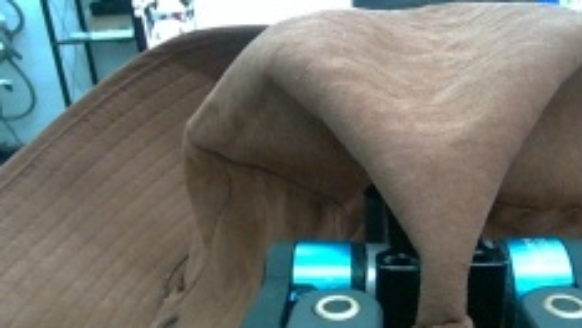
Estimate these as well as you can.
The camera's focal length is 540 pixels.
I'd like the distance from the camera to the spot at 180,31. 1.559 meters
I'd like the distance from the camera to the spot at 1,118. 3.072 meters
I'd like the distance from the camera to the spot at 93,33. 2.821 meters
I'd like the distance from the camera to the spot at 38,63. 3.035 meters
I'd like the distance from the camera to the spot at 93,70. 3.145 meters
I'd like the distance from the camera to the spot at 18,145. 3.059 meters
